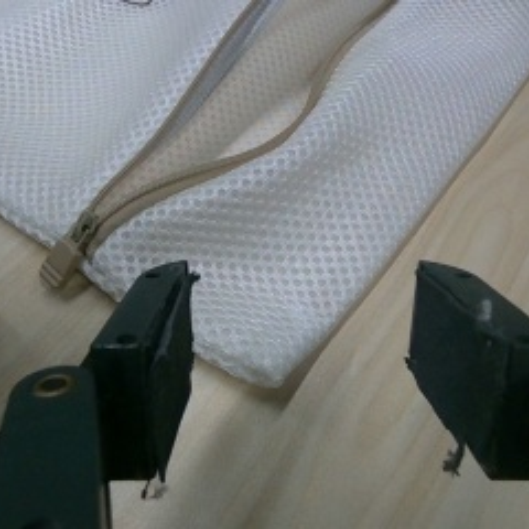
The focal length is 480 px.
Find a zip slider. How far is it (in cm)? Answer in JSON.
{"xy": [65, 258], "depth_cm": 15.4}
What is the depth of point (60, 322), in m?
0.149
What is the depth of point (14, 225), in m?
0.170
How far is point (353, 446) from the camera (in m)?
0.131
